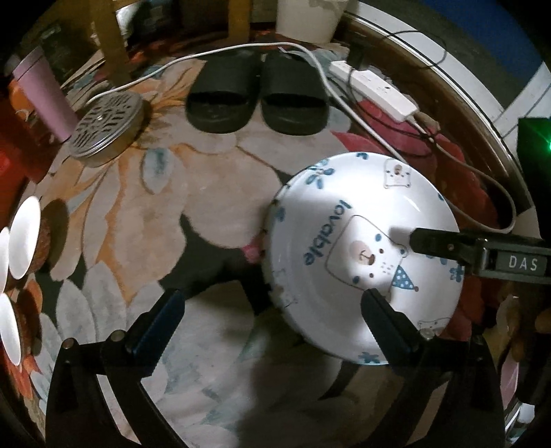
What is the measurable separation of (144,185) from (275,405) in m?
0.277

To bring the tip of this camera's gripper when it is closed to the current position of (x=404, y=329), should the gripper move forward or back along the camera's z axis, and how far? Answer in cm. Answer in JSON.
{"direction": "back", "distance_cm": 6.4}

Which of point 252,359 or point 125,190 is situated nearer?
point 252,359

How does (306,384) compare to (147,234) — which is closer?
(306,384)

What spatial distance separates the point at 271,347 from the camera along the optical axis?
0.575ft

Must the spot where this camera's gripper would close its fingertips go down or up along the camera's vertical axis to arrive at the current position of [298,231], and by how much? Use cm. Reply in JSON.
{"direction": "up", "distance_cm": 3.4}

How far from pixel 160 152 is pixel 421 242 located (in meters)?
0.295

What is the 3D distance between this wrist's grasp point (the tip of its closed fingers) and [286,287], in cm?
2.3

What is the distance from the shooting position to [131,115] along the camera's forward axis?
0.682ft

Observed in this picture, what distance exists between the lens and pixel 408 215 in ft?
0.613

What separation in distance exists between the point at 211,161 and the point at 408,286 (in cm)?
25.2

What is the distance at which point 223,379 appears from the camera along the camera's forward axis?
0.522 ft

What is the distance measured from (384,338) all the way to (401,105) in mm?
396

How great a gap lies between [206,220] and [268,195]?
2.78 inches

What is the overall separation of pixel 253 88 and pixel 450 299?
33.8cm

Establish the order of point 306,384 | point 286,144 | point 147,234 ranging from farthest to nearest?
point 286,144, point 147,234, point 306,384

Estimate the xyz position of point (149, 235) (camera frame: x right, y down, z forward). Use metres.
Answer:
(-0.132, 0.006, 0.197)

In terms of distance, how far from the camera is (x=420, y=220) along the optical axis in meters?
0.181

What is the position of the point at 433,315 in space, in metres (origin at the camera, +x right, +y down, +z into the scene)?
(0.146, 0.079, 0.143)

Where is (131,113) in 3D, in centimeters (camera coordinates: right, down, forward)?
(-19.5, -15.7, 20.7)

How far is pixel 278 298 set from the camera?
143mm

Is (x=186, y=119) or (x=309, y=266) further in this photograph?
(x=186, y=119)

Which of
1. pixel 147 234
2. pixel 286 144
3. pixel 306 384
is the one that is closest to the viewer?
pixel 306 384

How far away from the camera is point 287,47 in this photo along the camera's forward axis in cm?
35.6

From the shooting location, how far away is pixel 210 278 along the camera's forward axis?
0.191m

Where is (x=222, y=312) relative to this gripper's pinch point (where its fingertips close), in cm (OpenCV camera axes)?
(-4.8, 4.2, 5.1)

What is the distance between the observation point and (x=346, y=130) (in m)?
0.277
